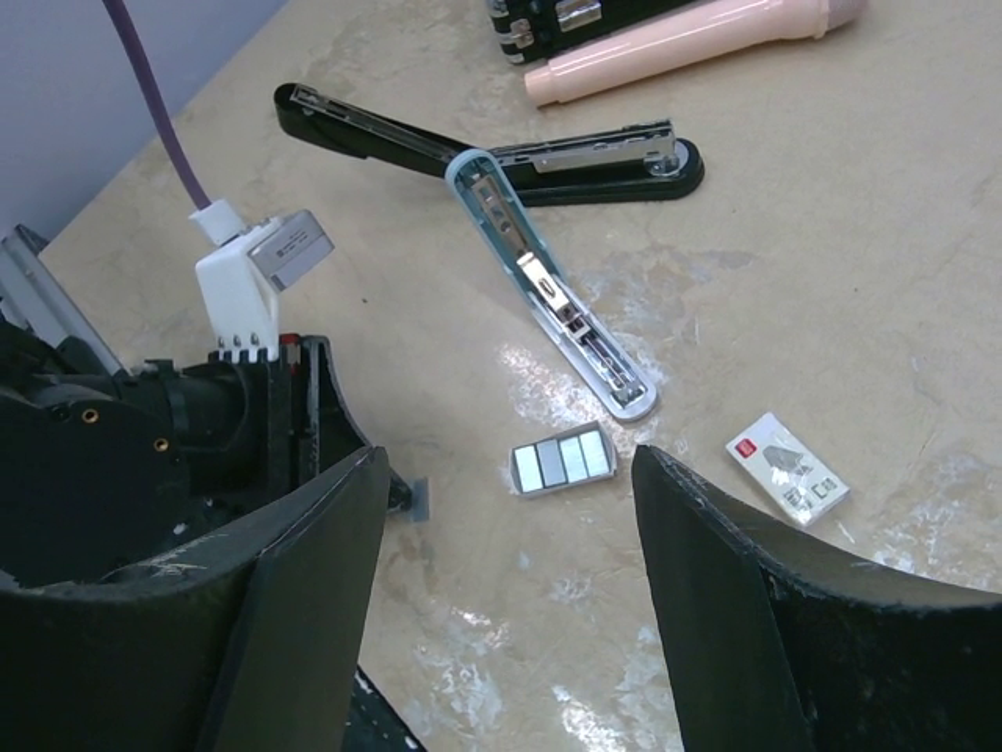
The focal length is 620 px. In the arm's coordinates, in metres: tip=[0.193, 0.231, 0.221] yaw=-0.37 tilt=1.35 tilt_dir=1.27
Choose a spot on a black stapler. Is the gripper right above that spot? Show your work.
Black stapler: pixel (634, 163)
Going straight down, the gripper lands at: (632, 584)
Error right in the picture ≈ 0.029 m
Error up in the picture ≈ 0.263 m
Picture right, in the arm's axes = (cos(yaw), sin(yaw)) = (cos(-0.37), sin(-0.37)) = (0.932, -0.362)
Picture up, in the arm's axes = (-sin(yaw), cos(yaw)) = (0.362, 0.932)
Move = error right × picture right + error up × picture up = 0.029 × (0.932, -0.362) + 0.263 × (0.362, 0.932) = (0.122, 0.235) m
New position = tip + move = (0.193, 0.231) + (0.122, 0.235) = (0.315, 0.466) m
Distance to move = √(0.122² + 0.235²) = 0.265 m
Lined up (within 0.02 m)? 0.265 ≥ 0.02, so no
